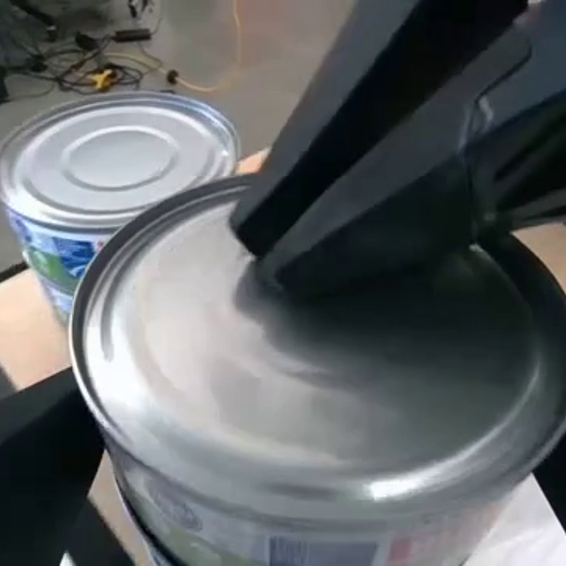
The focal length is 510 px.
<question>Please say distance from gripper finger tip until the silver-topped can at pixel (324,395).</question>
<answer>approx 3cm</answer>
